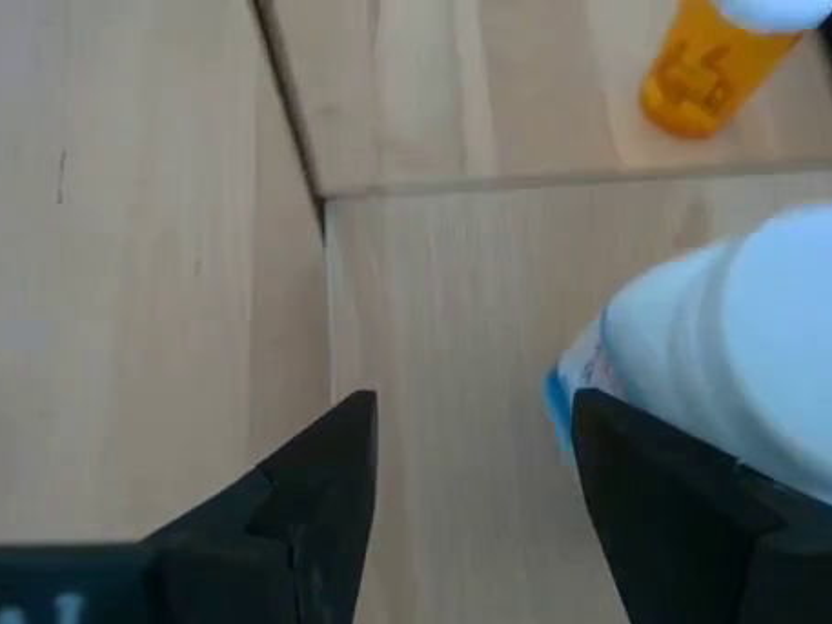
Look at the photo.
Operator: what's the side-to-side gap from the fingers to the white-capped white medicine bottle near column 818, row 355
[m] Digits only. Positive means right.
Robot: 0.040
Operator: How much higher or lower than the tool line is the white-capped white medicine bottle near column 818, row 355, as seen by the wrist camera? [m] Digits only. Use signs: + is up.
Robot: 0.026
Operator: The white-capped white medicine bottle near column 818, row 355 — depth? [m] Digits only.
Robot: 0.075
